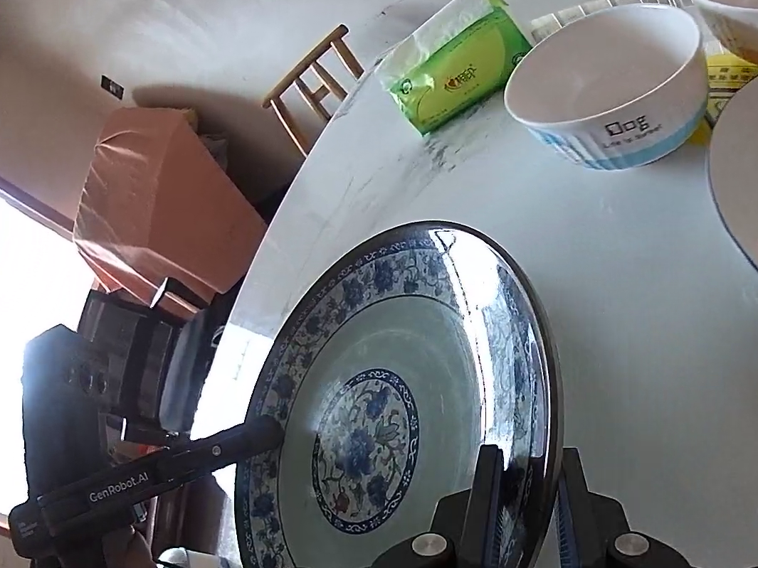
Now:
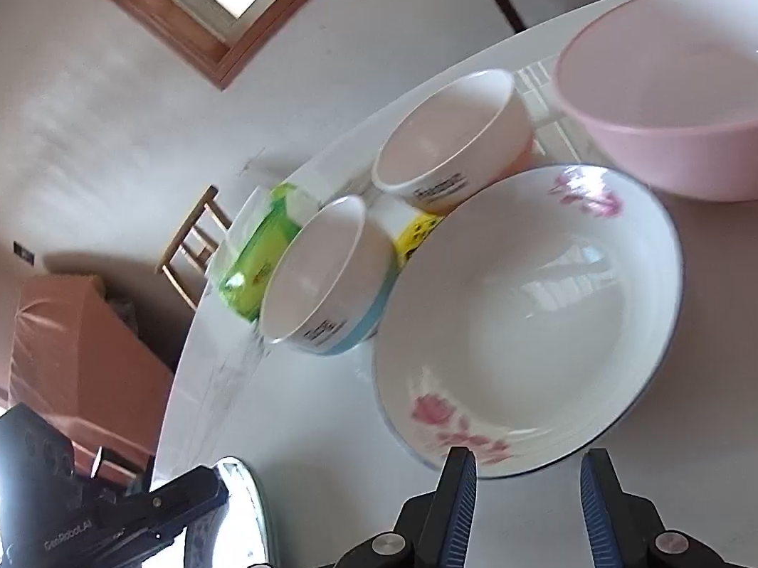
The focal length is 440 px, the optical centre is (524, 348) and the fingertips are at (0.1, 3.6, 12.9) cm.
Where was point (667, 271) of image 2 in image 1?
out of view
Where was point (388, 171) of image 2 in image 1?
out of view
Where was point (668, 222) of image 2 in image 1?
out of view
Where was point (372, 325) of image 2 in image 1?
[668, 150]
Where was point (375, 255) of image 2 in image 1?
[698, 72]
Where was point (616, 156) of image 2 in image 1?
out of view
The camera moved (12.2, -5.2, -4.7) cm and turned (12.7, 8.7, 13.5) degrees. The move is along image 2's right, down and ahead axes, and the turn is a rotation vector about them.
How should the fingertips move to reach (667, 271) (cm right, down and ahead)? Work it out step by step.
Match in image 1: out of view, so can't triangulate
Estimated depth ≈ 17.6 cm
Right of the camera ≈ 6.0 cm
Down from the camera ≈ -3.2 cm
From the fingertips = (right, down, depth) − fingertips = (6.0, -3.2, 17.6) − (0.1, 3.6, 12.9) = (5.9, -6.8, 4.7) cm
Between the fingers? no
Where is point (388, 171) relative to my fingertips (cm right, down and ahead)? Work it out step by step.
Match in image 1: out of view, so can't triangulate
Estimated depth ≈ 28.0 cm
Right of the camera ≈ -9.5 cm
Down from the camera ≈ -12.4 cm
From the fingertips = (right, down, depth) − fingertips = (-9.5, -12.4, 28.0) − (0.1, 3.6, 12.9) = (-9.6, -16.0, 15.1) cm
Between the fingers? no
